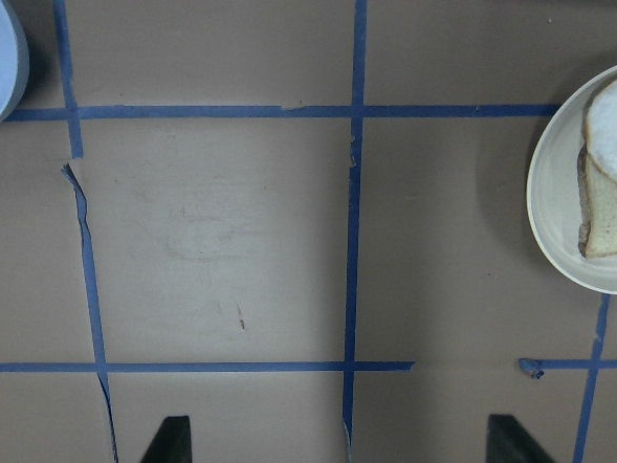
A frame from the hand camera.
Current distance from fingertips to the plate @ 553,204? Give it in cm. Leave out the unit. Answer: 34.9
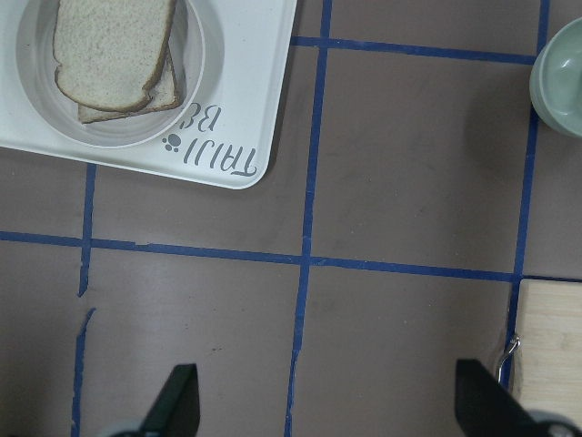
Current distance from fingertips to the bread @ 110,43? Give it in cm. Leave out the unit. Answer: 40.0
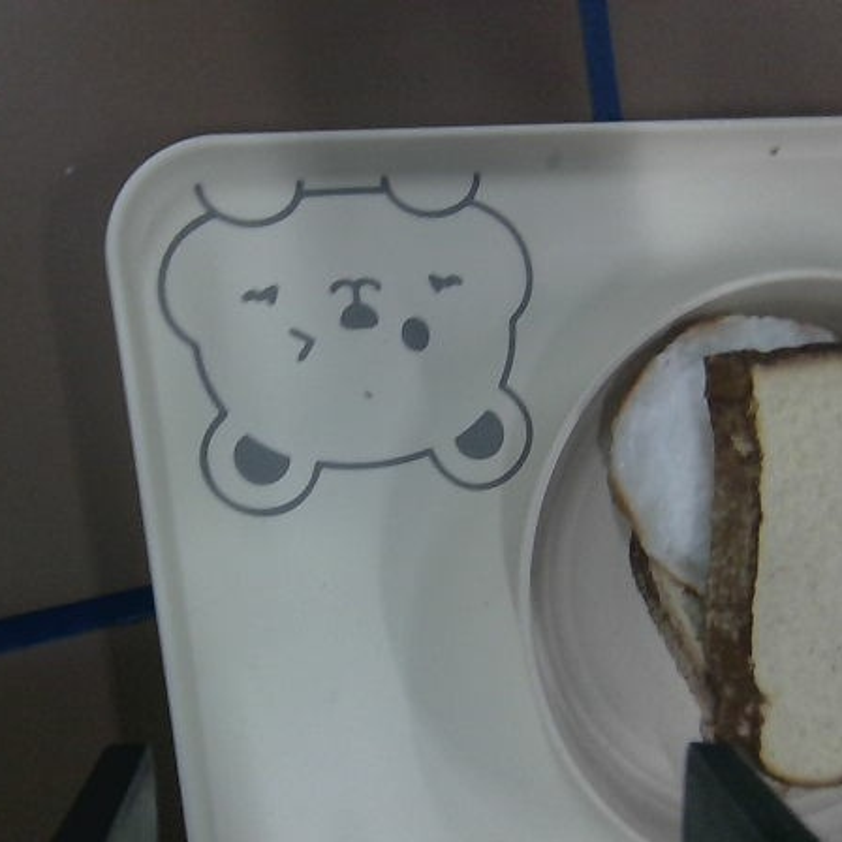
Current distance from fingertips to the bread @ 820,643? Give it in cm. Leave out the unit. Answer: 15.0
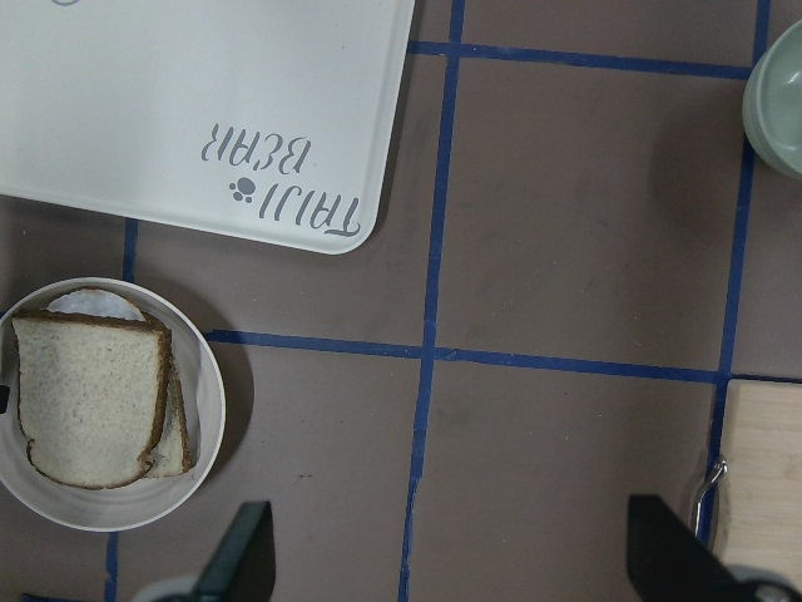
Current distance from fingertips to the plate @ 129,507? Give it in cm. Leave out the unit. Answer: 40.2
